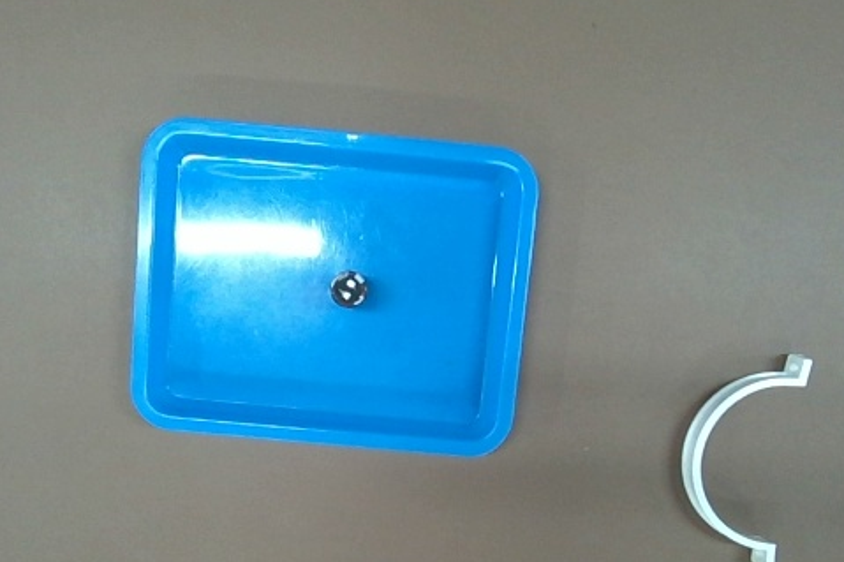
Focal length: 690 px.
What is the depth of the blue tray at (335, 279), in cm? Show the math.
True size ≈ 33.4 cm
Edges: (138, 270), (524, 304)
Size in pixels = √((524 - 138)² + (304 - 270)²) = 387 px
Distance from the camera = focal length · true size / size in pixels = 690 · 33.4 / 387 = 59.6 cm
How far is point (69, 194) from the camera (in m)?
0.60
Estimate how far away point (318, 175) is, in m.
0.60
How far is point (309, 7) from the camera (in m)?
0.58
